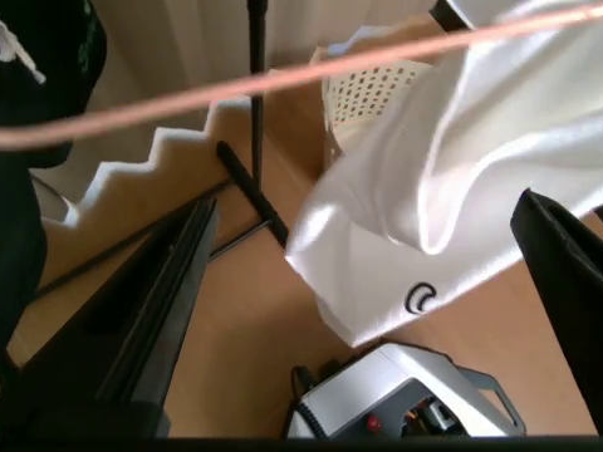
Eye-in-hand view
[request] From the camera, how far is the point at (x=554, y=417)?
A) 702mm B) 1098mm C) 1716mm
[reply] B)
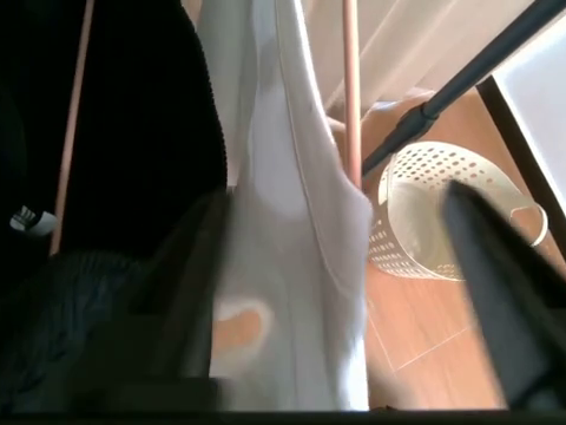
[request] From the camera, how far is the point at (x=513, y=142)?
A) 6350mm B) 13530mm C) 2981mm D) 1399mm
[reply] D)
